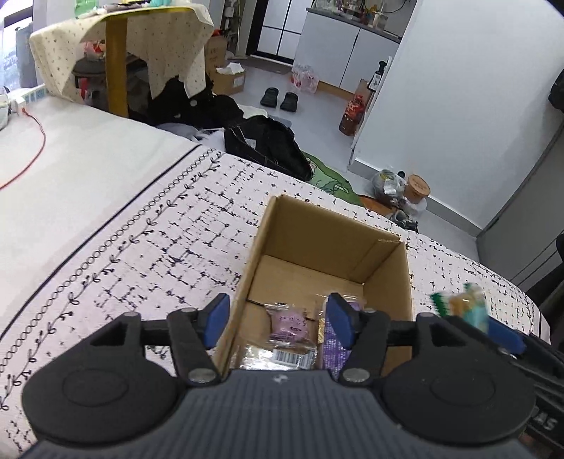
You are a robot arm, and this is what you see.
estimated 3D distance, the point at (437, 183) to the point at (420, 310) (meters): 1.19
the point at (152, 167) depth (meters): 0.40
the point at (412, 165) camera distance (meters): 1.24
